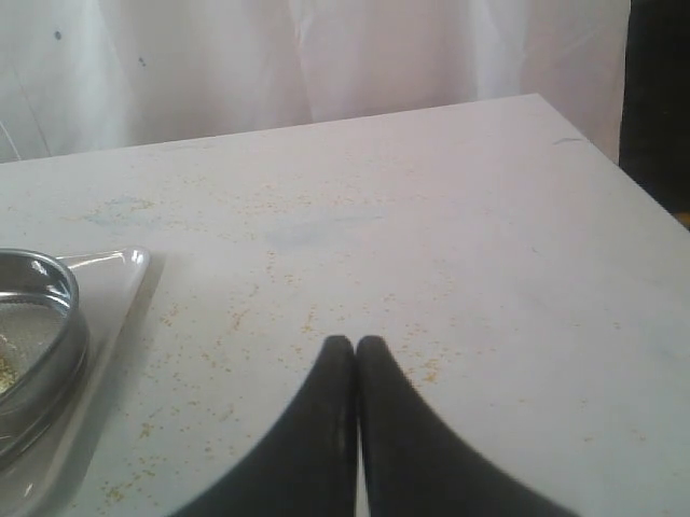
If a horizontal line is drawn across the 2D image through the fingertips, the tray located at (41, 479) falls below it.
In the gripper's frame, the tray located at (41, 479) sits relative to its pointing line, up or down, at 15.2 cm down.
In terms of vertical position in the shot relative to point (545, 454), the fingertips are further up.
